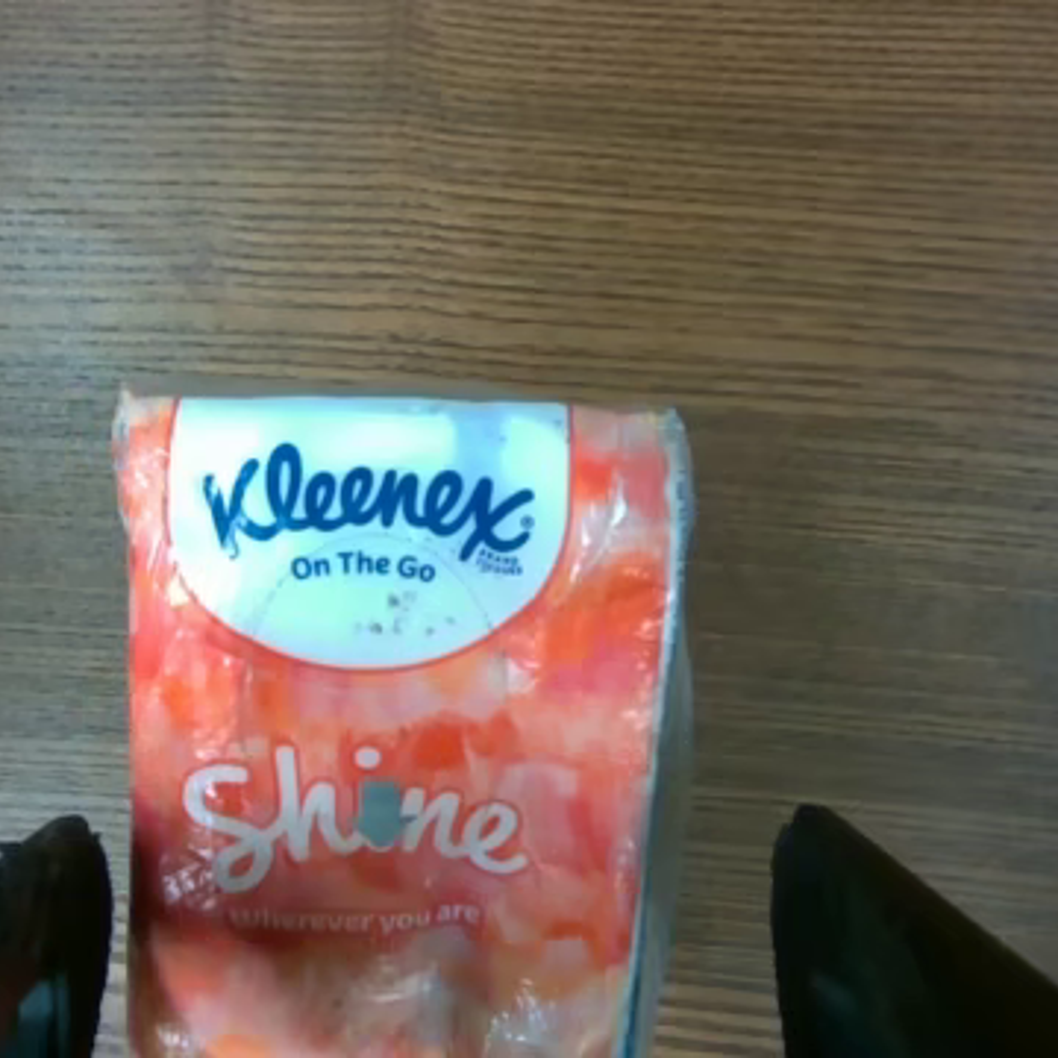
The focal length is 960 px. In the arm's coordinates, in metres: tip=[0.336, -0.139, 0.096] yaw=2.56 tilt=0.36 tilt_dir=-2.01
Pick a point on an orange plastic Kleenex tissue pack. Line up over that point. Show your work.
Orange plastic Kleenex tissue pack: at (412, 671)
Where the gripper would land: (433, 868)
Error right in the image ≈ -0.001 m
Error up in the image ≈ 0.023 m
Image right, in the arm's axes = (cos(yaw), sin(yaw)) = (cos(2.56), sin(2.56)) = (-0.836, 0.549)
Image up, in the arm's axes = (-sin(yaw), cos(yaw)) = (-0.549, -0.836)
Move = error right · image right + error up · image up = -0.001 · (-0.836, 0.549) + 0.023 · (-0.549, -0.836) = (-0.012, -0.020) m
Goal = tip + move = (0.336, -0.139) + (-0.012, -0.020) = (0.324, -0.159) m
Length of the move = √((-0.012)² + (-0.020)²) = 0.023 m
Lined up before the move (within 0.02 m)? 0.023 ≥ 0.02, so no
